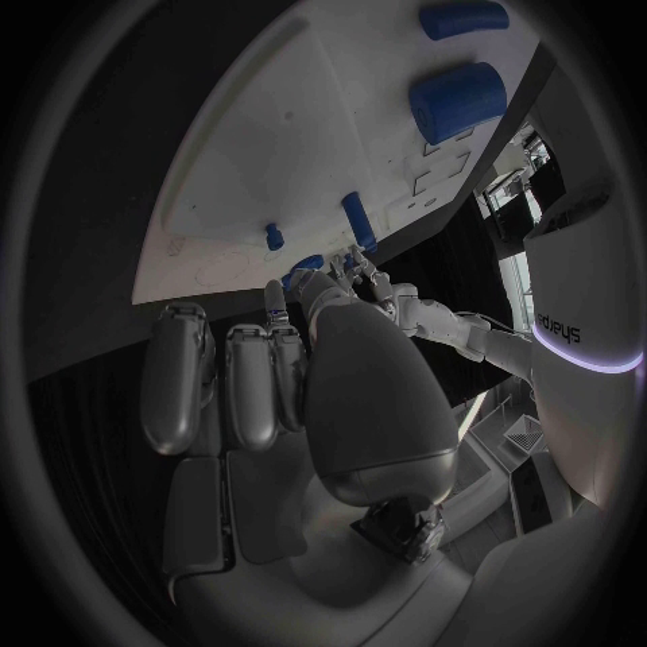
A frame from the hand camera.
The spot at pixel [206, 139] and the spot at pixel [272, 225]: how much farther off is the second one?
Answer:
3.1 in
The spot at pixel [170, 267] and the spot at pixel [434, 258]: how much farther off is the second one?
Answer:
45.1 in
The spot at pixel [278, 163] and the spot at pixel [307, 206]: how much farther off is the second one?
Answer:
2.0 in
What distance separates the spot at pixel [454, 154] from the camera?
Answer:
4.6 in
How far is the spot at pixel [272, 225] located from the spot at pixel [206, 139]?
Answer:
3.1 in
